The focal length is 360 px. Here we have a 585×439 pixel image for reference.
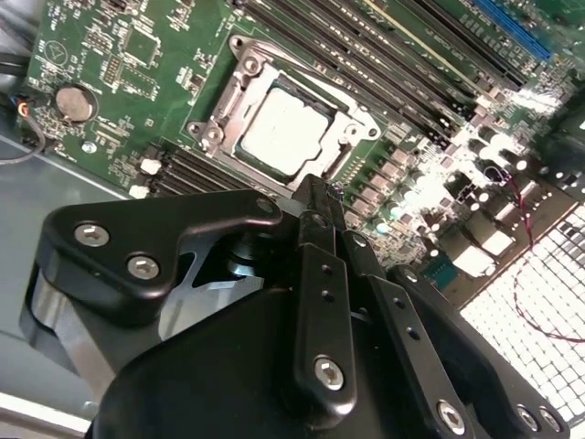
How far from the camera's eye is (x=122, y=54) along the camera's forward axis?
0.201 meters

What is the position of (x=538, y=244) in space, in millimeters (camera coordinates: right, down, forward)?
(152, 17, 219)

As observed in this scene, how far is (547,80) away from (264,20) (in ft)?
0.547

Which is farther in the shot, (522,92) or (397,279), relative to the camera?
(522,92)

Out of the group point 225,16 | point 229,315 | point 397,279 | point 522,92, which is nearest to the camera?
point 229,315

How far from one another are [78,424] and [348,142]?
0.619 ft

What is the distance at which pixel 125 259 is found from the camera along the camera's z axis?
0.231ft

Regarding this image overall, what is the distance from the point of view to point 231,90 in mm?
205

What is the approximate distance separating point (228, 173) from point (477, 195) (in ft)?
0.535

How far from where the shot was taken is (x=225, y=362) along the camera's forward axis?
2.55 inches

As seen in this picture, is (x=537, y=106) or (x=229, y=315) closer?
(x=229, y=315)

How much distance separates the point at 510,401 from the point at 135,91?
22.4 centimetres

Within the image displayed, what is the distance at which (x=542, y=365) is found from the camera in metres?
0.185

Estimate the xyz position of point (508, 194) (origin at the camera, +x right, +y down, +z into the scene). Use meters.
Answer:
(0.143, -0.015, 0.236)

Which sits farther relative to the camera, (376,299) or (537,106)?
(537,106)

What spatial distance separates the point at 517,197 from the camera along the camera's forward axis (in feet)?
0.760

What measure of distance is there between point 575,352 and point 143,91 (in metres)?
0.268

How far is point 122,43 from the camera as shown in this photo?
0.199 m

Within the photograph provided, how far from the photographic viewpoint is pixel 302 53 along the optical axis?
7.86 inches

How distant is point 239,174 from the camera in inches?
9.35

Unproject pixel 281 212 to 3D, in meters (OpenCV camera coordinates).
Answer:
(-0.003, -0.002, 0.118)

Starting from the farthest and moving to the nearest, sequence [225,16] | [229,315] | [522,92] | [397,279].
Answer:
[522,92] → [225,16] → [397,279] → [229,315]

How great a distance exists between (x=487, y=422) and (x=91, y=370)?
0.272 feet
